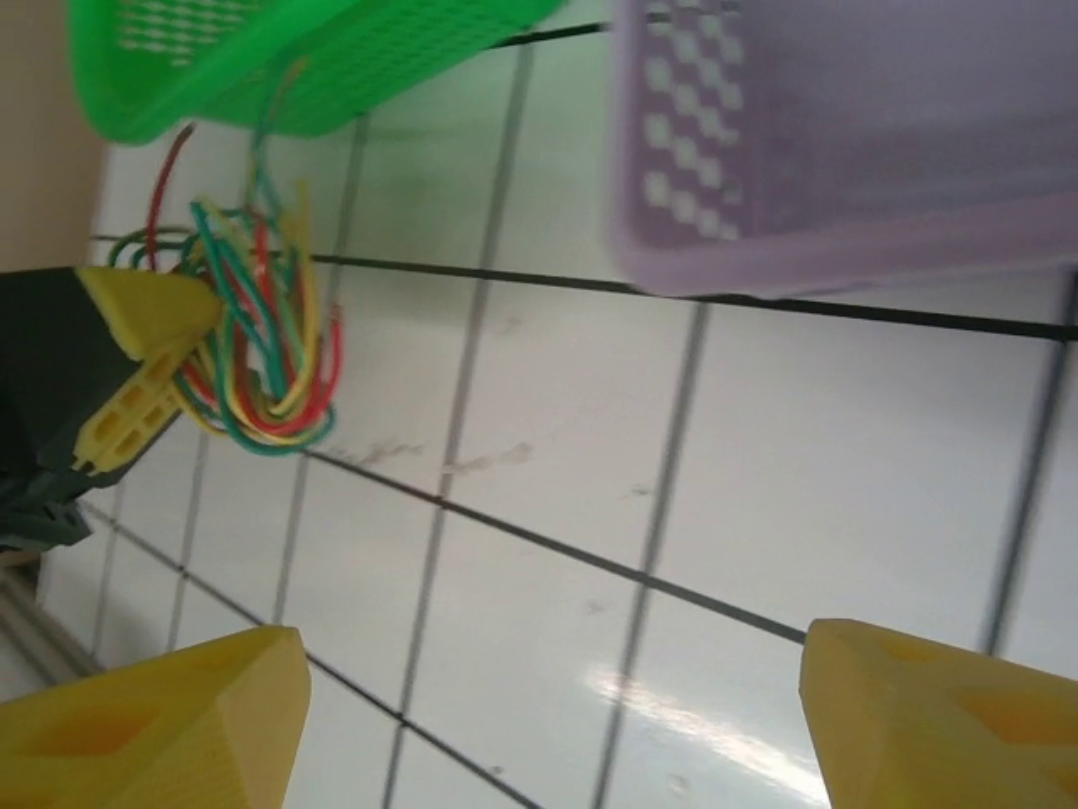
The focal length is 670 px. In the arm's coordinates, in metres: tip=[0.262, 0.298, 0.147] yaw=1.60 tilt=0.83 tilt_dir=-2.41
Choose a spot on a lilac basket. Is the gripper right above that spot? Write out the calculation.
Lilac basket: at (811, 144)
Going straight down, the gripper lands at: (806, 568)
Error right in the picture ≈ 0.013 m
Error up in the picture ≈ 0.130 m
Picture right, in the arm's axes = (cos(yaw), sin(yaw)) = (cos(1.60), sin(1.60)) = (-0.029, 1.000)
Picture up, in the arm's axes = (-sin(yaw), cos(yaw)) = (-1.000, -0.029)
Move = error right × picture right + error up × picture up = 0.013 × (-0.029, 1.000) + 0.130 × (-1.000, -0.029) = (-0.130, 0.009) m
New position = tip + move = (0.262, 0.298) + (-0.130, 0.009) = (0.132, 0.307) m
Length of the move = √((-0.130)² + 0.009²) = 0.130 m
Lined up (within 0.02 m)? 0.130 ≥ 0.02, so no
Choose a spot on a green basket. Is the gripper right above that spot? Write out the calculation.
Green basket: at (159, 63)
Going straight down, the gripper lands at: (806, 568)
Error right in the picture ≈ -0.263 m
Error up in the picture ≈ 0.236 m
Picture right, in the arm's axes = (cos(yaw), sin(yaw)) = (cos(1.60), sin(1.60)) = (-0.029, 1.000)
Picture up, in the arm's axes = (-sin(yaw), cos(yaw)) = (-1.000, -0.029)
Move = error right × picture right + error up × picture up = -0.263 × (-0.029, 1.000) + 0.236 × (-1.000, -0.029) = (-0.228, -0.270) m
New position = tip + move = (0.262, 0.298) + (-0.228, -0.270) = (0.034, 0.028) m
Length of the move = √((-0.228)² + (-0.270)²) = 0.353 m
Lined up (within 0.02 m)? 0.353 ≥ 0.02, so no
